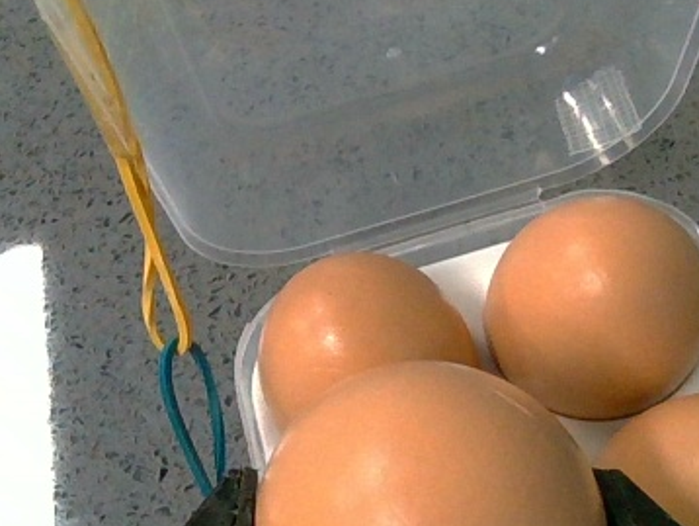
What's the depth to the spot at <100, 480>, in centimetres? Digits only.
18.8
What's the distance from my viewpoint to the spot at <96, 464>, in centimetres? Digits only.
19.0
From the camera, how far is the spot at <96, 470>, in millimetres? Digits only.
189
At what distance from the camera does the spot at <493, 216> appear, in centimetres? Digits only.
17.0
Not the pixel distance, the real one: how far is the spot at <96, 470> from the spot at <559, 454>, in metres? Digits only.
0.138
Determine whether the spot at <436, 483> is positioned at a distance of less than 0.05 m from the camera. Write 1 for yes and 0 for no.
0
